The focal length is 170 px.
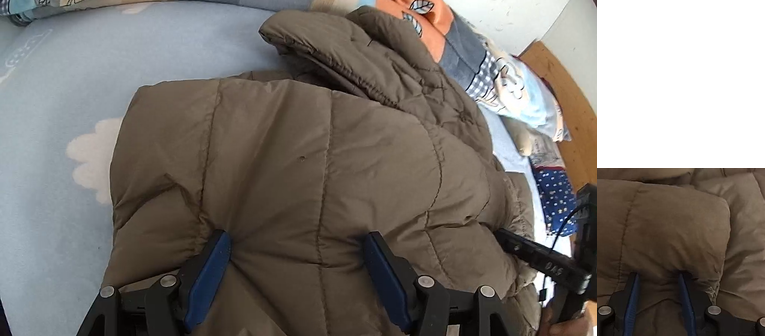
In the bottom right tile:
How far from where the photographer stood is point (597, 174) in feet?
0.474

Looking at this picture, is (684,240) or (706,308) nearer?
(706,308)

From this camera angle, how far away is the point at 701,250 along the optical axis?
102 mm

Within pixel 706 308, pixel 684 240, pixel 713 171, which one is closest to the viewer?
pixel 706 308

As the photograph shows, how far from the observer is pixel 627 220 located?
0.105 metres

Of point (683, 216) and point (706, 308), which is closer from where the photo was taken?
point (706, 308)

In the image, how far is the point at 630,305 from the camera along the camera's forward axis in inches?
3.20

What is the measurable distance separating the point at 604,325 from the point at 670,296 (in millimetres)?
47

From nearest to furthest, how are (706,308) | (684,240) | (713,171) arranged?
(706,308), (684,240), (713,171)

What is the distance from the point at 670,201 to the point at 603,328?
85 millimetres

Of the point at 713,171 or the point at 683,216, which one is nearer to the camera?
the point at 683,216

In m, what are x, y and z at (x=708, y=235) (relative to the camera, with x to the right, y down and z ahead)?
(0.016, -0.010, 0.102)

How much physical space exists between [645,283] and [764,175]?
0.122m

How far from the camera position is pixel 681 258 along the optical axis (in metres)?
0.104

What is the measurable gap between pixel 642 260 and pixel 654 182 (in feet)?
0.253

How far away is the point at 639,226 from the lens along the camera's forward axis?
4.11 inches

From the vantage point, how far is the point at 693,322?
0.246 ft

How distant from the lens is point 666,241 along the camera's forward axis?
0.103 metres

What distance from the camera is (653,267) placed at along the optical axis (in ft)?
0.347

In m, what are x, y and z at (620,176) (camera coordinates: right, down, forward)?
(-0.055, -0.070, 0.141)

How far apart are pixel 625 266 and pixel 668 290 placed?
31mm

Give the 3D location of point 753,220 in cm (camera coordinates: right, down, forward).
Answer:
(5.0, -2.0, 11.0)

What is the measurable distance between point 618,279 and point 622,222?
0.121 ft
